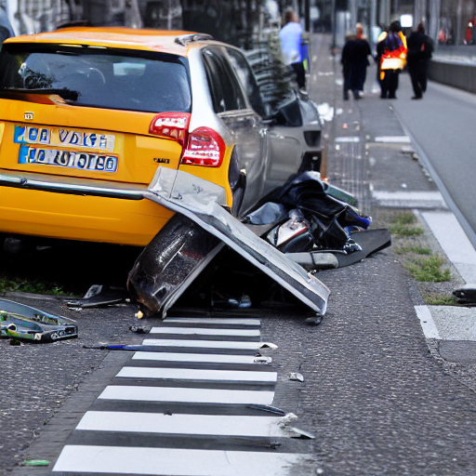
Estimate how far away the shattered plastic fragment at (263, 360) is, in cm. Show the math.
Edges: (253, 358), (272, 360)
Real size ≈ 10.5 cm
Size in pixels = √((272 - 253)² + (360 - 358)²) = 19 px
Focal length ≈ 1940 px
Depth = focal length · real size / size in pixels = 1940 · 10.5 / 19 = 1072.1 cm
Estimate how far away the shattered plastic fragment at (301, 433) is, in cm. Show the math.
Edges: (290, 428), (314, 438)
Real size ≈ 11.5 cm
Size in pixels = √((314 - 290)² + (438 - 428)²) = 26 px
Depth = focal length · real size / size in pixels = 1940 · 11.5 / 26 = 858.1 cm
